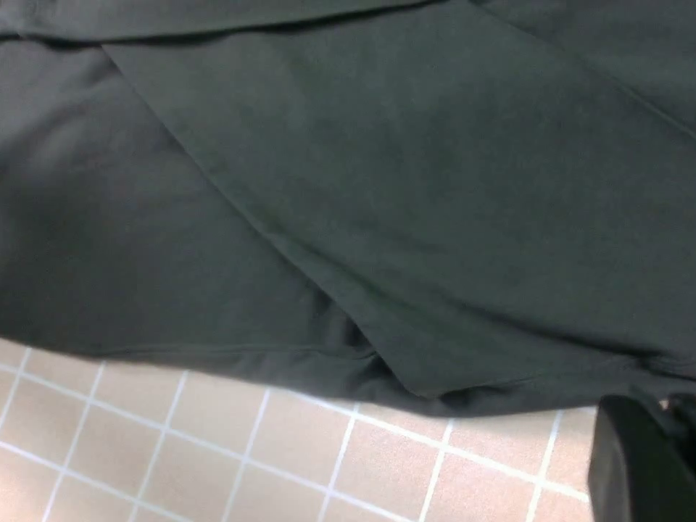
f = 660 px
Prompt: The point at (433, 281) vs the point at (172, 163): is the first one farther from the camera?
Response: no

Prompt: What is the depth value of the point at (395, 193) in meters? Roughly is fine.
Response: 0.35

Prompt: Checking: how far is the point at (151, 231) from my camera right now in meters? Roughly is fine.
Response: 0.39

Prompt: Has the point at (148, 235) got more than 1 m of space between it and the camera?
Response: no

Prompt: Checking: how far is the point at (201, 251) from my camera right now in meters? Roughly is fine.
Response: 0.38

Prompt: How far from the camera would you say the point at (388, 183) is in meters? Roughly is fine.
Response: 0.36

